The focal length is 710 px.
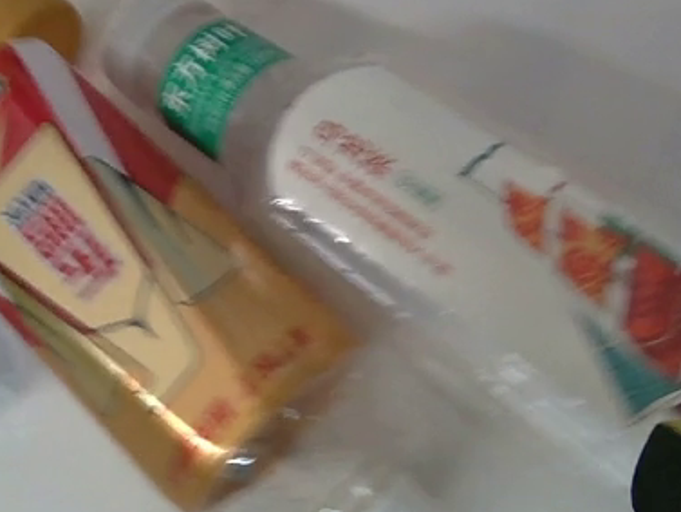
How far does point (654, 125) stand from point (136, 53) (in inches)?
6.34

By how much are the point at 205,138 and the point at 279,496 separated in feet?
0.365

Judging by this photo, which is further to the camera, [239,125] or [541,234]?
[239,125]

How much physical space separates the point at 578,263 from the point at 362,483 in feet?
0.241

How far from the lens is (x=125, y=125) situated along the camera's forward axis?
196mm

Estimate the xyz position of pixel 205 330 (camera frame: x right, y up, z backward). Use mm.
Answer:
(-32, -17, -169)

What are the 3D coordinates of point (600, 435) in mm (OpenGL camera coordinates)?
(53, -36, -153)

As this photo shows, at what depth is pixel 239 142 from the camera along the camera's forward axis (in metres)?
0.194

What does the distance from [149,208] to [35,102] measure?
4.7cm

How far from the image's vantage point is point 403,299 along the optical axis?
0.167 m

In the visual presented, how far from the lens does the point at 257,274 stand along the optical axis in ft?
0.592

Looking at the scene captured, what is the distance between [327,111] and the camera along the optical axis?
175 mm

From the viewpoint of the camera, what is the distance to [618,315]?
153mm

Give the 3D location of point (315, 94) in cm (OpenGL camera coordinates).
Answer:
(-0.7, 4.1, -17.7)

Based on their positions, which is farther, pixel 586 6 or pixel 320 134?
pixel 586 6

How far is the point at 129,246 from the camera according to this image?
17.5cm

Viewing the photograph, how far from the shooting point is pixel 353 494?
0.577 ft

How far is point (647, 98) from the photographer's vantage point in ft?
0.742

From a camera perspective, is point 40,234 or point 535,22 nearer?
point 40,234

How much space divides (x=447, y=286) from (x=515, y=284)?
0.015 meters

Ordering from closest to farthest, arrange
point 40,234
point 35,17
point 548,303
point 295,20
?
point 548,303, point 40,234, point 35,17, point 295,20

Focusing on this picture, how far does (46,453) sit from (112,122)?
4.64 inches

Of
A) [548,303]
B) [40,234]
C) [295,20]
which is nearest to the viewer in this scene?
[548,303]
